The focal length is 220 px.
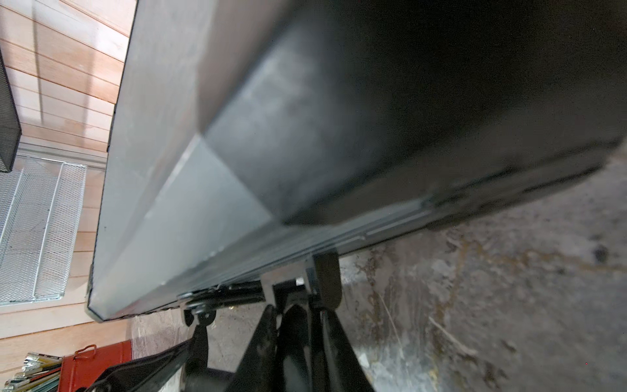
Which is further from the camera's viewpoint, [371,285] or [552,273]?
[371,285]

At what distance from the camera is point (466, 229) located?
0.089 metres

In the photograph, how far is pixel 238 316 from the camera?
205 millimetres

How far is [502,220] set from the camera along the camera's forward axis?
81mm

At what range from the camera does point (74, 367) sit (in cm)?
46.5

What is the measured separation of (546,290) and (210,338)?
10.84 inches

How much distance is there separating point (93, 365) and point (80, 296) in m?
0.225

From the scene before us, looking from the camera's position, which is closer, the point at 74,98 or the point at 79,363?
the point at 79,363

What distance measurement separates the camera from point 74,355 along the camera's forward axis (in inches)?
18.69

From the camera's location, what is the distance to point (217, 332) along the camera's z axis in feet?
0.762

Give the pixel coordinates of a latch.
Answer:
[325,275]

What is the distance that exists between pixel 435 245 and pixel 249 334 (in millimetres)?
167

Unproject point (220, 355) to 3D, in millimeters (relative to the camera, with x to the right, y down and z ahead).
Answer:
(-81, 153, 221)

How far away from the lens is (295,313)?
0.086 meters

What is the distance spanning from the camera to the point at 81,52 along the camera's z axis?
440mm

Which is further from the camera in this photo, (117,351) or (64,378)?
(117,351)

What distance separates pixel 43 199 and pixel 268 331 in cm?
81.0

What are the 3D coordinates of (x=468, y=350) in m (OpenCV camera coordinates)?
(0.065, 0.056, 0.084)
